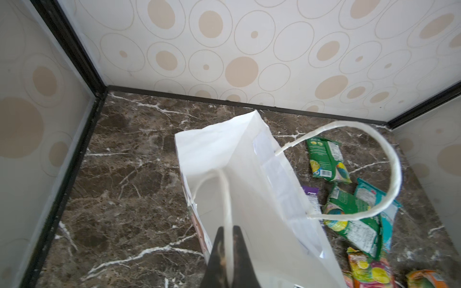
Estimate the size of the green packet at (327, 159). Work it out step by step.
Actual size ≈ 14.1 cm
Edge pixels: (322, 137), (333, 181)
Apparent size = sqrt((333 - 322)^2 + (181 - 137)^2) = 45 px
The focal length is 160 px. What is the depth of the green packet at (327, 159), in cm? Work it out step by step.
Depth = focal length * actual size / apparent size = 160 * 14.1 / 45 = 50.1 cm
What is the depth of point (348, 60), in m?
0.486
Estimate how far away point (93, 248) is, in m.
0.325
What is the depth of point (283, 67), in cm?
49.8
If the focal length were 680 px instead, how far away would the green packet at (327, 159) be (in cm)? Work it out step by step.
Depth = focal length * actual size / apparent size = 680 * 14.1 / 45 = 213.1 cm
